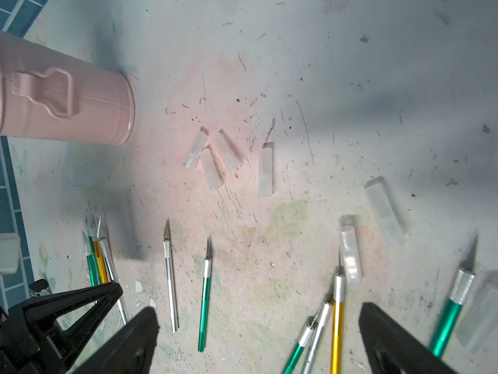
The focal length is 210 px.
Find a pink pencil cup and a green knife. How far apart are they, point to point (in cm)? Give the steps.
Pink pencil cup: pixel (69, 100), depth ~ 21.5 cm
Green knife: pixel (208, 253), depth ~ 23.9 cm
Difference across the image ~ 20.6 cm
Depth difference = 23.9 - 21.5 = 2.4 cm
Straight-line distance = sqrt(difference across the image**2 + depth difference**2) = sqrt(20.6**2 + 2.4**2) = 20.7 cm
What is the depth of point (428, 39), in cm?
13.2
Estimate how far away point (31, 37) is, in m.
0.405
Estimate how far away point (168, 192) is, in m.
0.263
